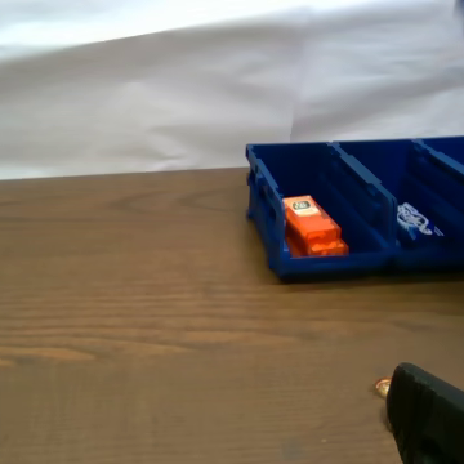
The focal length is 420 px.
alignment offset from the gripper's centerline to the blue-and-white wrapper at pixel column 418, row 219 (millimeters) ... right: 227; down: 106
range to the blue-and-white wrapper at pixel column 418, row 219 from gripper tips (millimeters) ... 418
